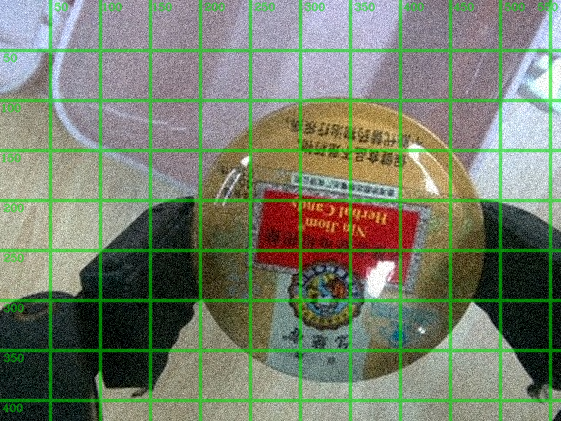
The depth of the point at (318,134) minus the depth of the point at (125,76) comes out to -9.2 cm.
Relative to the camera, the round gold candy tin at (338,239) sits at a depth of 8.6 cm.
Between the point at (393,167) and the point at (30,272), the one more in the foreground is the point at (393,167).
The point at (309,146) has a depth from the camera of 8.4 cm.
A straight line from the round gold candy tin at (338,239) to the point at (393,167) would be 2.0 cm long.
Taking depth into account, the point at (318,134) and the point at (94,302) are 5.5 cm apart.
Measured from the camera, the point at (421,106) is 24.3 cm away.
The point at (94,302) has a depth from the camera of 6.8 cm.
